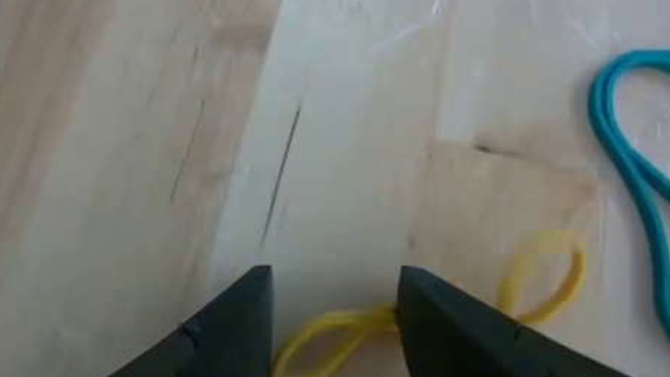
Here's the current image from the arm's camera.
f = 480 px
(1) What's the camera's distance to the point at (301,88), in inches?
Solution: Depth: 3.8 in.
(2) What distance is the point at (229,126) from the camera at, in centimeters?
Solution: Somewhere near 9.3 cm.
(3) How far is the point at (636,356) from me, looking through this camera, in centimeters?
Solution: 9.0 cm, roughly.
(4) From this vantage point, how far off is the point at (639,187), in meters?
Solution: Roughly 0.098 m from the viewpoint.
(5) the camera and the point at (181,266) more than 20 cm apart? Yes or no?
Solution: no
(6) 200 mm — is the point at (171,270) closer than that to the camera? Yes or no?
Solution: yes
